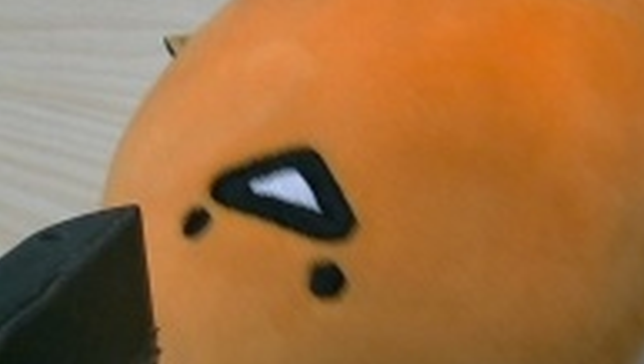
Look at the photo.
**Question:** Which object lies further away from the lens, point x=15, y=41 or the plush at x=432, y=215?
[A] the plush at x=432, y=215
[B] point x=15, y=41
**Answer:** [B]

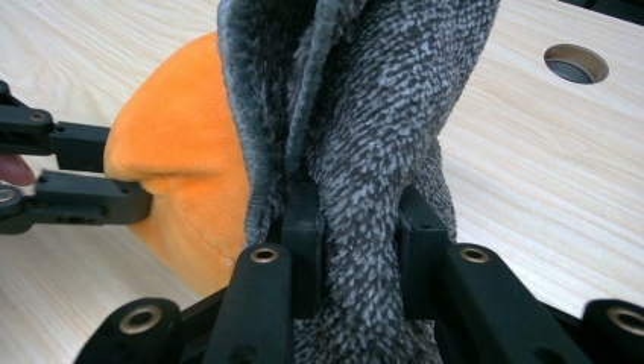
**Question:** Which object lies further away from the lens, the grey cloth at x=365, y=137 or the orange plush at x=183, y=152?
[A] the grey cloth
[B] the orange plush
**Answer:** [B]

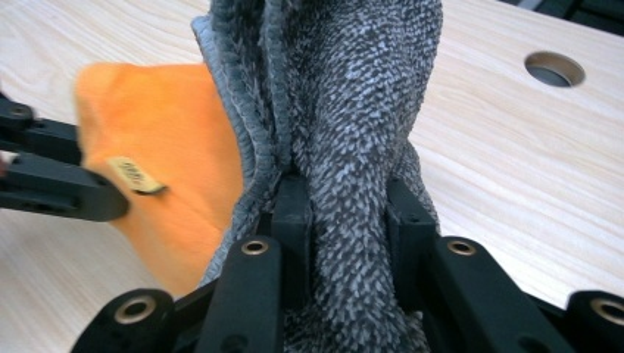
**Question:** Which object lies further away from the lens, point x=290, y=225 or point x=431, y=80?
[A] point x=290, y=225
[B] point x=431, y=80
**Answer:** [B]

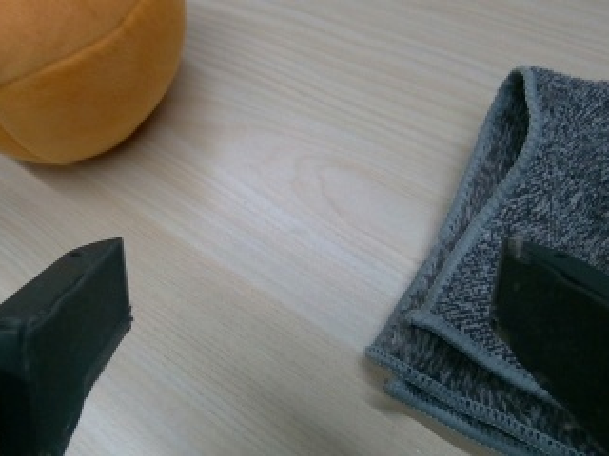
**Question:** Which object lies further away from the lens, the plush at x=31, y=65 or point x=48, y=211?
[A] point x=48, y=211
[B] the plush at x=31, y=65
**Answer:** [A]

